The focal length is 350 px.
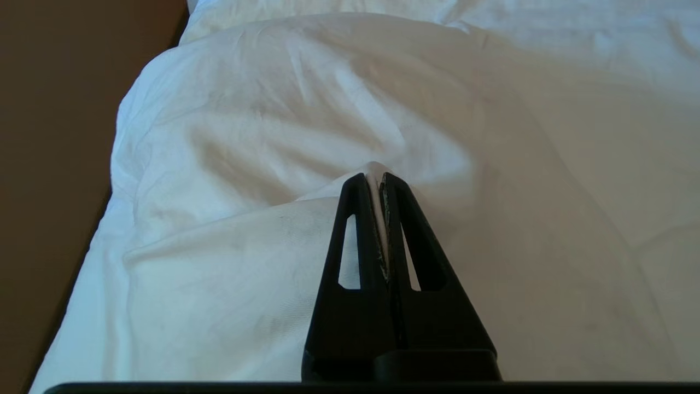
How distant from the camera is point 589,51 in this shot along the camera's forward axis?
0.428 meters

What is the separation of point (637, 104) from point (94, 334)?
709 millimetres

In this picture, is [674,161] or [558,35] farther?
[558,35]

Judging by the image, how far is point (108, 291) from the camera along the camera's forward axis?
0.466 meters

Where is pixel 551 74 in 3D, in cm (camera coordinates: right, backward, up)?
(24.7, -42.5, 15.1)

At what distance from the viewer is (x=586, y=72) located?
0.418 meters

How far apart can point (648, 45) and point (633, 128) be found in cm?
12.0

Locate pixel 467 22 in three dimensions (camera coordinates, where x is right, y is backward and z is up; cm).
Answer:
(16.5, -48.9, 24.7)

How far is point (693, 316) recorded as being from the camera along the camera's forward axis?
30.1 cm

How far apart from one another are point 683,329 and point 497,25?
40.2 centimetres

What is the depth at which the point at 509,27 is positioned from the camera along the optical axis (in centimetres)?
47.2

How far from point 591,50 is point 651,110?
0.340 feet

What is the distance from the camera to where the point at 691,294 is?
307 millimetres

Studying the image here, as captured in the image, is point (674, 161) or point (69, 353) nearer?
point (674, 161)

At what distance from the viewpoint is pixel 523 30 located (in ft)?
1.527

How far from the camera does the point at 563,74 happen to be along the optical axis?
0.423m
